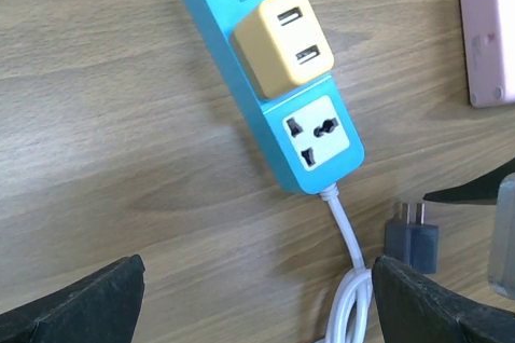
[request] Which one is closer up, the yellow adapter or the plug?
[reply] The yellow adapter.
[request] Find the true width of the yellow adapter. Give it in millimetres.
[reply] 38 millimeters.
[request] What is the Euclidean distance between the plug seen at [412, 243] and the yellow adapter seen at [282, 40]? Give it in millimetres.
[reply] 163 millimeters.
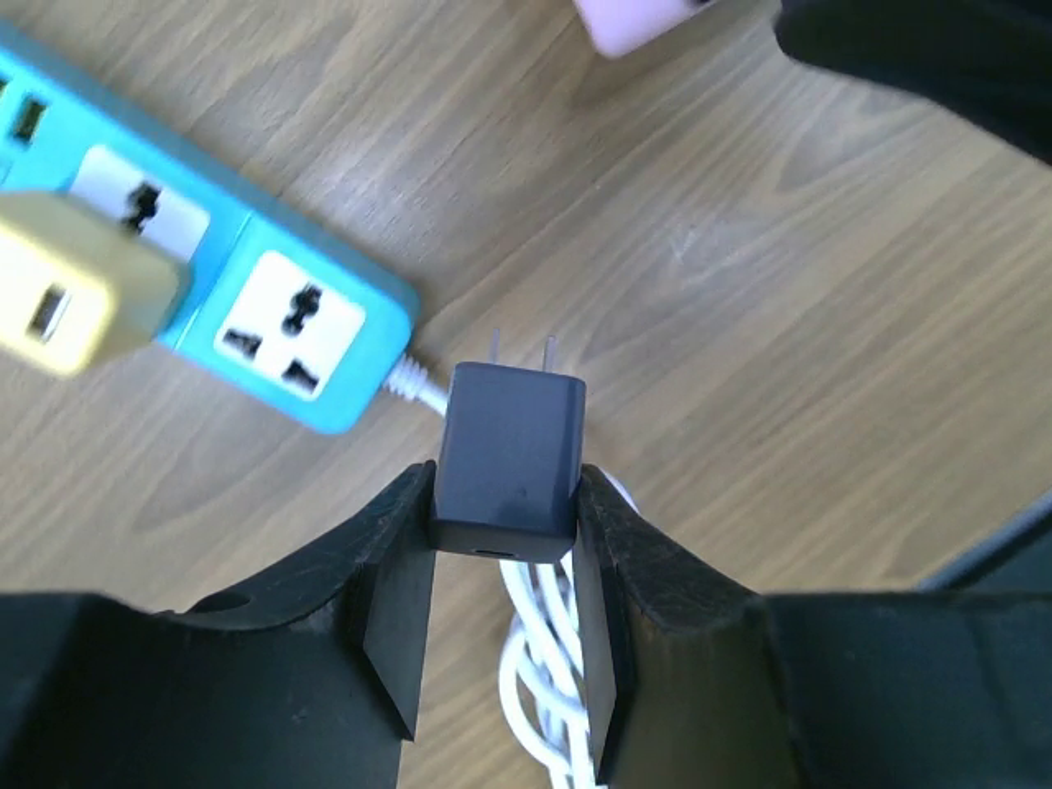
[request] Which one is closer up, the blue power strip or the yellow adapter?
[reply] The yellow adapter.
[request] Find the true width of the open socket. Give it in millimetres.
[reply] 34 millimeters.
[request] What is the Euclidean distance between the open socket seen at [298, 321] and the blue power strip seen at [354, 303]? Give it in millimetres.
[reply] 17 millimeters.
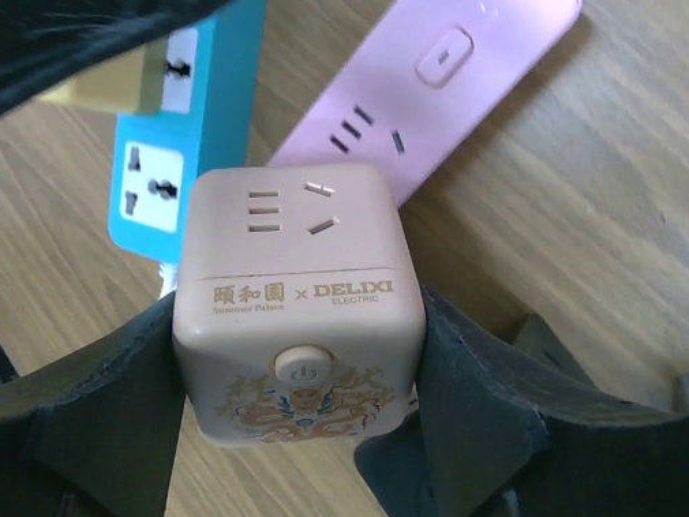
[request] Which one is closer up, the plug block or the blue power strip?
[reply] The plug block.
[request] Find the true width of the plug block. Give it in millimetres.
[reply] 54 millimeters.
[request] What is the Euclidean distance between the plug block seen at [300, 295] and the blue power strip seen at [176, 160]? Give it in millimetres.
[reply] 125 millimeters.
